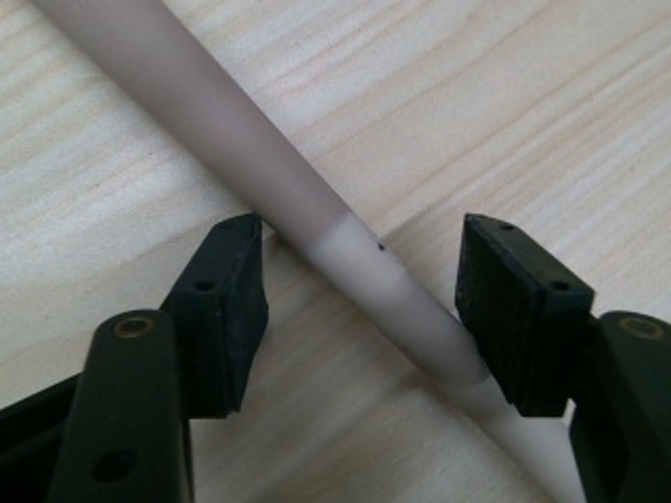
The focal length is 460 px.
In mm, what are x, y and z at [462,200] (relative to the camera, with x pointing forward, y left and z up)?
(119, -33, 13)

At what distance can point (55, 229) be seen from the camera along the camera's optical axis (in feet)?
0.353

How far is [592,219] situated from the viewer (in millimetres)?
122

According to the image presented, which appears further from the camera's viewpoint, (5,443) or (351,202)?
(351,202)

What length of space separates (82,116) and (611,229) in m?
0.140

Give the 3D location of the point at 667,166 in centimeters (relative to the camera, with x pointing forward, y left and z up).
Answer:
(12.6, -9.2, 2.4)

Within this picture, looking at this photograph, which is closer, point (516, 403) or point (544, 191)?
point (516, 403)

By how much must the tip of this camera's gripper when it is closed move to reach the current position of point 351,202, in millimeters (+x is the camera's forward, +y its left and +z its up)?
(4, 5, 15)

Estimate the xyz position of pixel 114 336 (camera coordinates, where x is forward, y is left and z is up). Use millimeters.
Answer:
(67, 33, -13)

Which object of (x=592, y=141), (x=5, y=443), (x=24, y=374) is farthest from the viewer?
(x=592, y=141)

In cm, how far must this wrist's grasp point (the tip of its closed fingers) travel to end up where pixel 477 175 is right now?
3.7

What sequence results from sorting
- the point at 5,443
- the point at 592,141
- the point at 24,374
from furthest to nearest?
1. the point at 592,141
2. the point at 24,374
3. the point at 5,443

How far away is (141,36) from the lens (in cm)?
9.8

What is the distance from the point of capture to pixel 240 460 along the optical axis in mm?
107

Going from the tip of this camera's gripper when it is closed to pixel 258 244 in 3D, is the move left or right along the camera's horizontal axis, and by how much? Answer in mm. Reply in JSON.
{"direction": "left", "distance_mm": 25}

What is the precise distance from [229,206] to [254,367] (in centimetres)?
4.0

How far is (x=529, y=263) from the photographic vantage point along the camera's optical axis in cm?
7.8

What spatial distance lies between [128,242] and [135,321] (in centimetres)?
4.5

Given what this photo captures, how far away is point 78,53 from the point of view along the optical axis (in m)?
0.112

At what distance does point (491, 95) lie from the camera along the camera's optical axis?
0.122 metres

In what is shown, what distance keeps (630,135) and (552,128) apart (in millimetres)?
23

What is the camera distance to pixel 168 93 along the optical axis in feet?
0.324

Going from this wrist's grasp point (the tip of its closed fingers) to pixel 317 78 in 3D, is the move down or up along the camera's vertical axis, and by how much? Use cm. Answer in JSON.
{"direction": "up", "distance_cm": 4.7}

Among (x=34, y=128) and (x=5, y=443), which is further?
(x=34, y=128)

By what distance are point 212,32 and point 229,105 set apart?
0.040 metres

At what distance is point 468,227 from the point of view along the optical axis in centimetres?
9.4

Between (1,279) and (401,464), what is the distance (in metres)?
0.105
